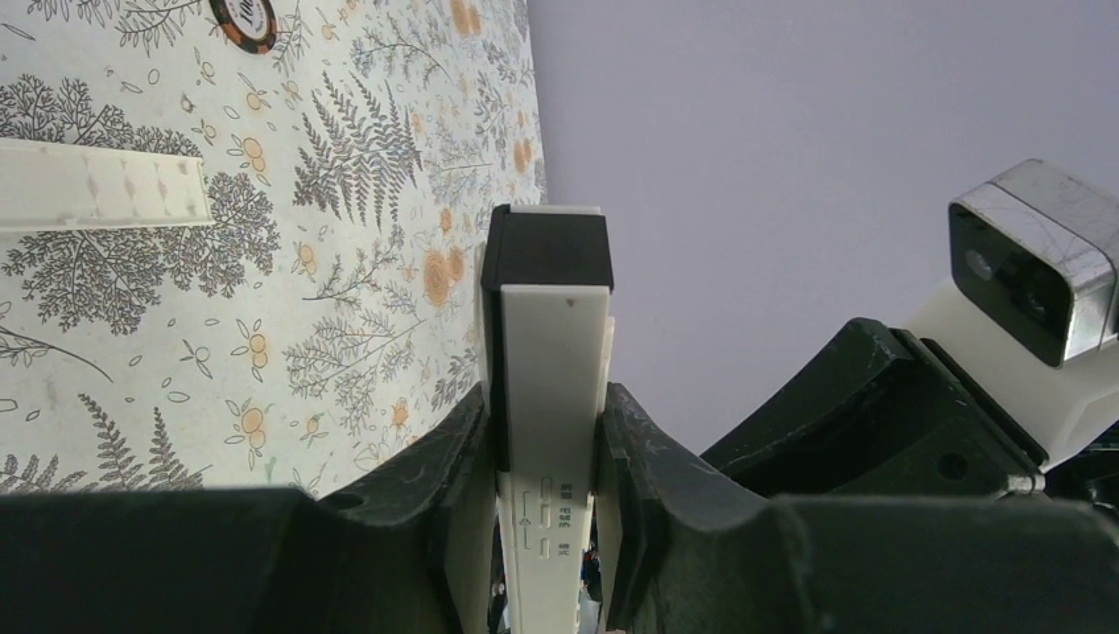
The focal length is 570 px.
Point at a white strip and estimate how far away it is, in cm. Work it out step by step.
Pixel: (71, 185)
Endpoints: (106, 149), (106, 227)
Size in the image = 227 − 149 = 78 px
True size ≈ 2.9 cm
Depth = focal length × true size / size in the image = 570 × 2.9 / 78 = 21.2 cm
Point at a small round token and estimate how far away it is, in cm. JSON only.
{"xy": [257, 29], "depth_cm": 28.3}
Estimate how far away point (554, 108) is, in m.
0.796
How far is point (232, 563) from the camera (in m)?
0.032
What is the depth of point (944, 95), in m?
0.683
